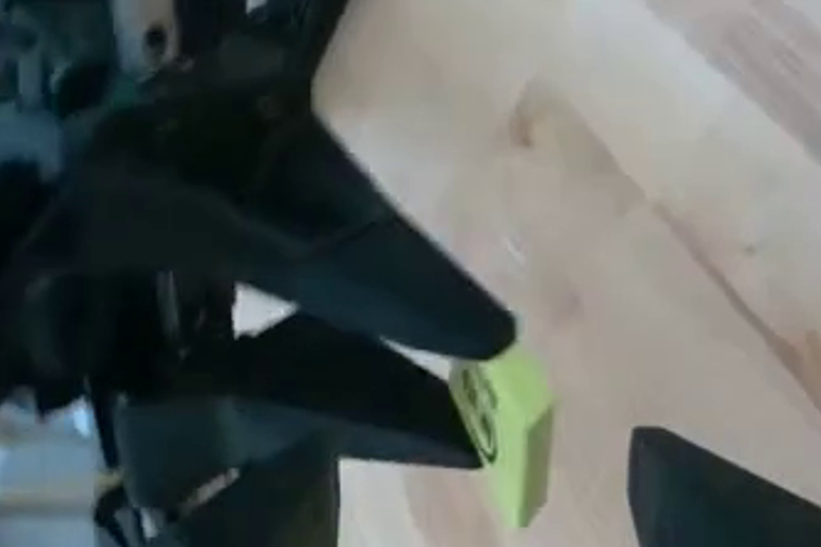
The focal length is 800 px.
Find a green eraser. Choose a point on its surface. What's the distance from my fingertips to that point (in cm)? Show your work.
Where the fingertips would meet: pixel (489, 468), depth ≈ 11.0 cm
Green eraser: pixel (499, 385), depth ≈ 12.5 cm
Forward = object depth - fingertip depth = 12.5 - 11.0 = 1.5 cm
Right of the fingertips ≈ 0.3 cm
Down from the fingertips ≈ -1.0 cm
Straight-line distance = sqrt(forward^2 + right^2 + down^2) = sqrt(1.5^2 + 0.3^2 + (-1.0)^2) = 1.8 cm
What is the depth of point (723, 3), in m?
0.266
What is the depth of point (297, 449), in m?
0.099
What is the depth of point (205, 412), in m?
0.163
